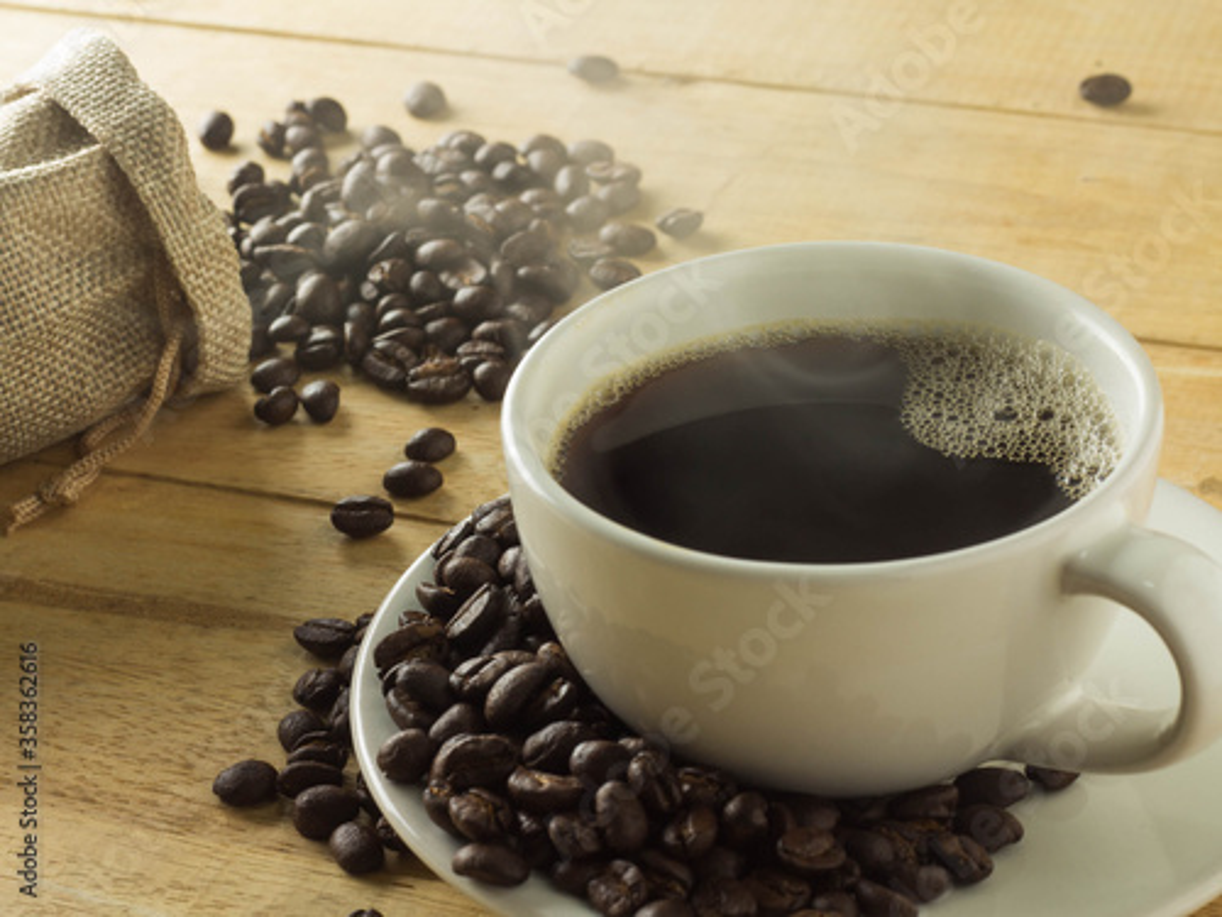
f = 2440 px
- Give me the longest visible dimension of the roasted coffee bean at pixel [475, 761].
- 1.2 cm
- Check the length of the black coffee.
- 7.9 cm
